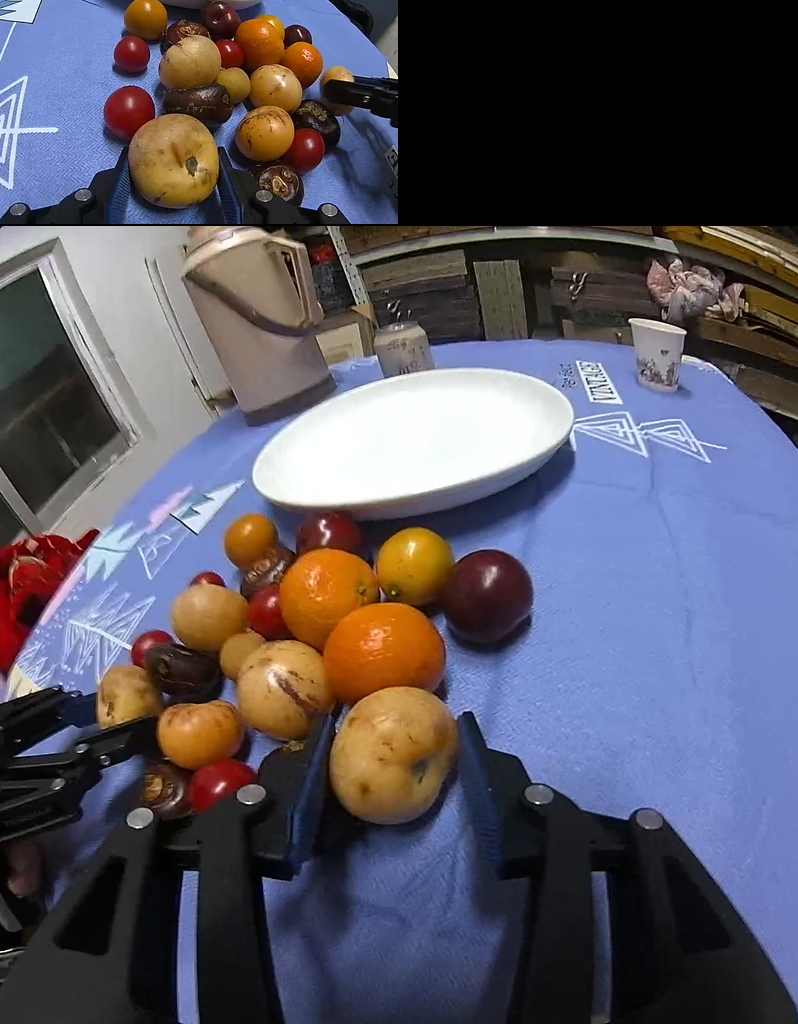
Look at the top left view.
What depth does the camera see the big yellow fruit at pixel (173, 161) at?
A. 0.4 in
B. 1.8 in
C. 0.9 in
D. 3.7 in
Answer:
D
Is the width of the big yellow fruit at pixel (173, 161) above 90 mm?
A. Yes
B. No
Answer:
B
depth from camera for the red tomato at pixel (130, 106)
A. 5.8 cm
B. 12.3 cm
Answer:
B
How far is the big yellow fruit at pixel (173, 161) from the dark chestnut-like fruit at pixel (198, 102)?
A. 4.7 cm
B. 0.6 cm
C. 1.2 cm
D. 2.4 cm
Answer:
A
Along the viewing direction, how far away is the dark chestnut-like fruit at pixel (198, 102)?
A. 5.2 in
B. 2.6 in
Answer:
A
